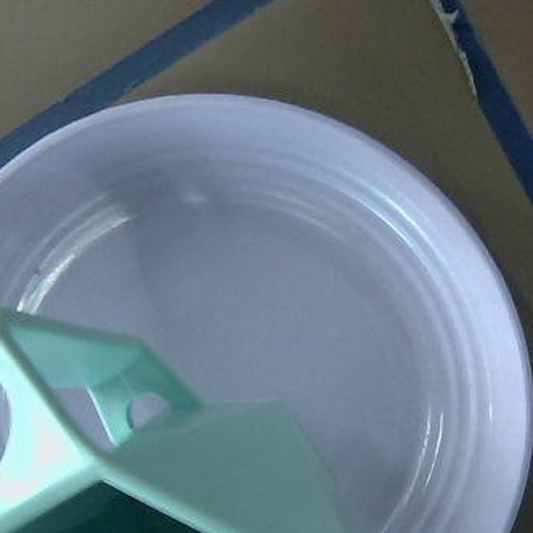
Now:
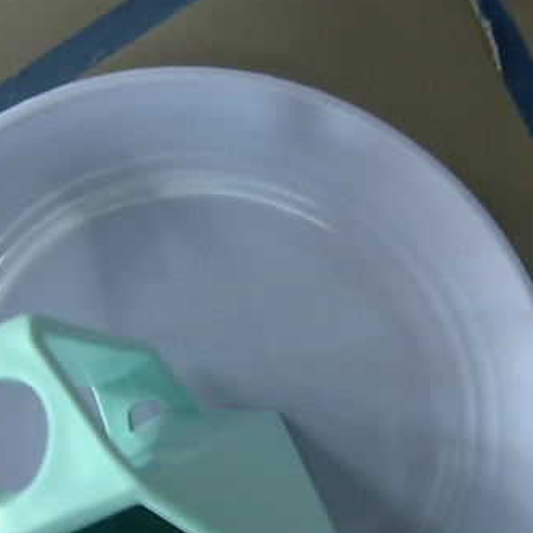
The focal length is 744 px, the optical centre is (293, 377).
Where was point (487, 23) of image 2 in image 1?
[463, 54]
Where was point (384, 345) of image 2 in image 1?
[376, 332]
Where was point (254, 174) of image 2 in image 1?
[264, 184]
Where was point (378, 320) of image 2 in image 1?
[371, 309]
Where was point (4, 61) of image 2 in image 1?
[51, 89]
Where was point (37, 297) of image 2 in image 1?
[76, 292]
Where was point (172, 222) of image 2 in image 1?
[193, 225]
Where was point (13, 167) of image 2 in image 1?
[60, 179]
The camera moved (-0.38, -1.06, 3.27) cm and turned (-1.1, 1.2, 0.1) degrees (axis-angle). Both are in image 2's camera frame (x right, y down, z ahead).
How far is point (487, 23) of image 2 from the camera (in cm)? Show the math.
Match in image 1: (463, 54)
Lens distortion: small
Without the rotation = (463, 54) rotated by (1.1, -1.2, -0.1) degrees = (447, 38)
Parallax in x = 447 - 487 = -40 px
Pixels from centre = 447 - 293 = 154 px
Depth = (focal length × move right - pixels from centre × move ahead) / parallax = (744 × (-0.38) - 154 × 3.27) / (-40) = (-282.72 - 503.58) / (-40) = -786.3 / (-40) = 19.7 cm
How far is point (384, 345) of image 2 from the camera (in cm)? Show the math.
Match in image 1: (376, 332)
Lens distortion: small
Without the rotation = (376, 332) rotated by (1.1, -1.2, -0.1) degrees = (360, 318)
Parallax in y = 318 - 345 = -27 px
Pixels from centre = 318 - 377 = -59 px
Depth = (focal length × move down - pixels from centre × move ahead) / parallax = (744 × (-1.06) - (-59) × 3.27) / (-27) = (-788.64 - (-192.93)) / (-27) = -595.71 / (-27) = 22.1 cm
